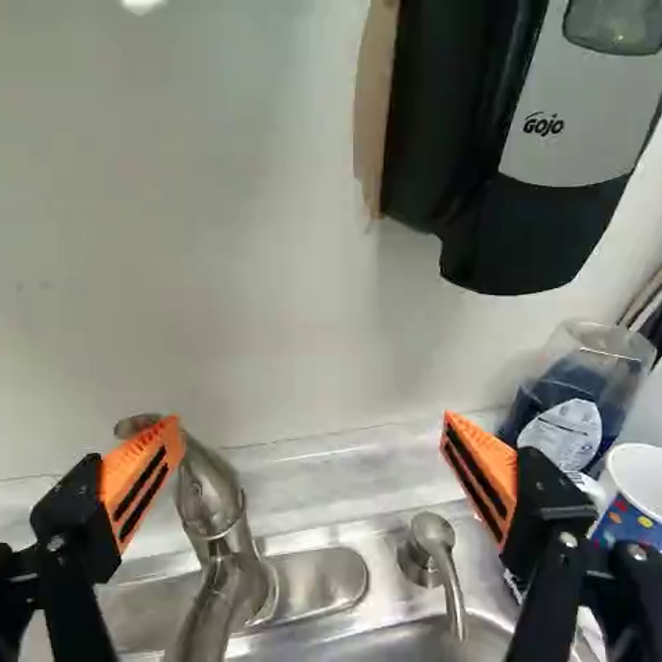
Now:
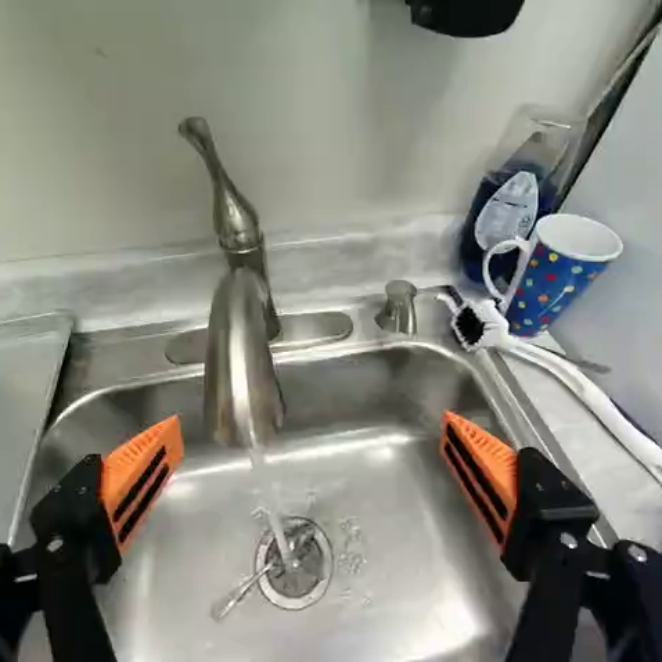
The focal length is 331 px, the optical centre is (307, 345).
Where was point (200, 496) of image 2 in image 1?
out of view
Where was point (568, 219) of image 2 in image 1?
[644, 450]
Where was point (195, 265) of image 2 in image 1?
hidden
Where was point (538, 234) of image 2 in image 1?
[613, 479]
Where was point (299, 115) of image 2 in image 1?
[294, 336]
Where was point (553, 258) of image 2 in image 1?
[645, 523]
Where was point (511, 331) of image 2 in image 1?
hidden
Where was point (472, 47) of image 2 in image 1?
hidden
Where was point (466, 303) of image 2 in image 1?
hidden
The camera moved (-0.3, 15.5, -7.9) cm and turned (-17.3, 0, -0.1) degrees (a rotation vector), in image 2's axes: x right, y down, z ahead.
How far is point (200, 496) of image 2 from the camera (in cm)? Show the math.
Match in image 1: out of view, so can't triangulate
Depth ≈ 52.5 cm
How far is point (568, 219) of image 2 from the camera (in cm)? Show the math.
Match in image 1: (644, 450)
Lens distortion: too large to triangulate
Depth ≈ 39.0 cm
